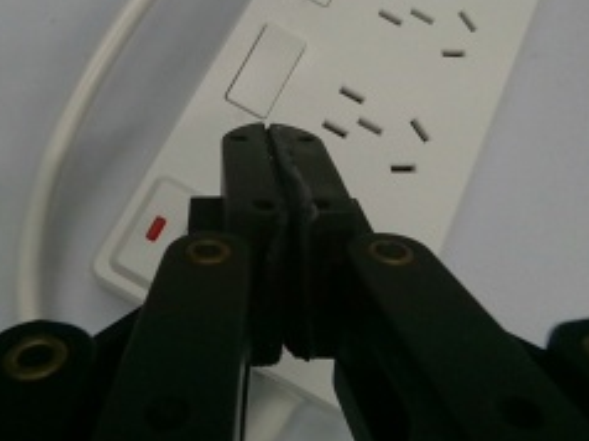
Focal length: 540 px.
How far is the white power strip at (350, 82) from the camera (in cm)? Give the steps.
True size: about 8.4 cm
Opposite edges: (241, 18), (475, 157)
Size in the image = sqrt((475 - 241)^2 + (157 - 18)^2) = 272 px
Distance = focal length * true size / size in the image = 540 * 8.4 / 272 = 16.7 cm
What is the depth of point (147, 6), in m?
0.16
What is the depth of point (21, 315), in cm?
14.6
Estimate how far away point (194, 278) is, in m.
0.07
